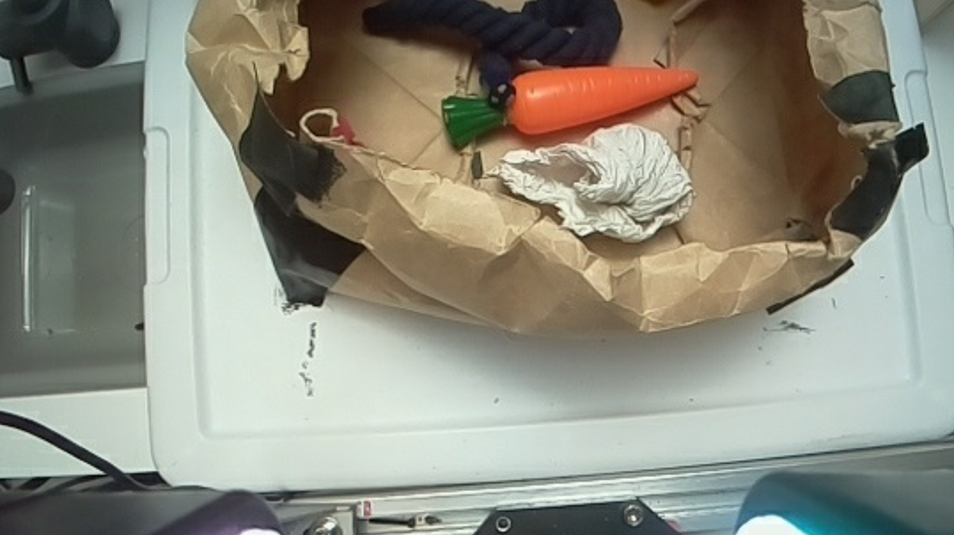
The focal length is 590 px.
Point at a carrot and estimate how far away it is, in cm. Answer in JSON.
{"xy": [570, 98], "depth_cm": 27.8}
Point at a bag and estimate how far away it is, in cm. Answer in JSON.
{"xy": [807, 144], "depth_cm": 28.1}
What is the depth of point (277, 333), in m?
0.29
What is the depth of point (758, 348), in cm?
28.3
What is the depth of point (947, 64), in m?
0.29
